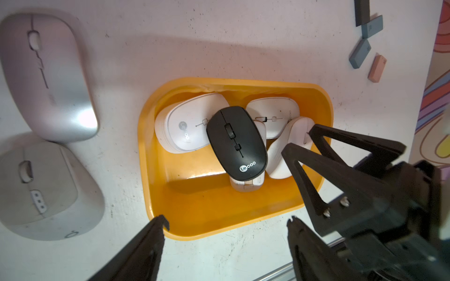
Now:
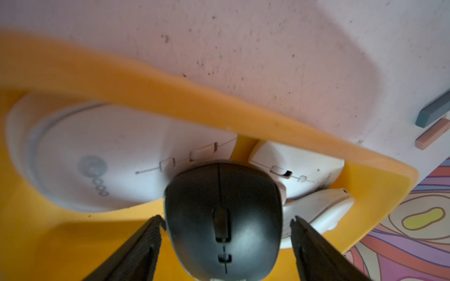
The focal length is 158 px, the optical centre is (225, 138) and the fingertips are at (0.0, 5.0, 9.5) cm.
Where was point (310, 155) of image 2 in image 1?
[270, 101]
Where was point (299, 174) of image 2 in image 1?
[271, 116]
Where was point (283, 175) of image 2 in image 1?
[264, 121]
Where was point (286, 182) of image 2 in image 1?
[266, 123]
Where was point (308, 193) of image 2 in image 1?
[283, 128]
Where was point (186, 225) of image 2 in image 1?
[217, 139]
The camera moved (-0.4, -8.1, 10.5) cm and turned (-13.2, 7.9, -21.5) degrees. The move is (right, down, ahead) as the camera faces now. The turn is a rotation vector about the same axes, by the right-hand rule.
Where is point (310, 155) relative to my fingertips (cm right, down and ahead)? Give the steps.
In image 1: (270, 101)
Lens distortion: small, but non-square pixels can throw off triangulation
Depth ≈ 11.9 cm
Right of the camera = (x - centre x) · depth / focal length = (310 - 225) · 11.9 / 158 = 6.4 cm
Down from the camera = (y - centre y) · depth / focal length = (155 - 138) · 11.9 / 158 = 1.3 cm
Offset = (right, down, depth) - fingertips = (6.4, 1.3, 11.9) - (0.0, 5.0, 9.5) = (6.4, -3.7, 2.4) cm
Between the fingers? no
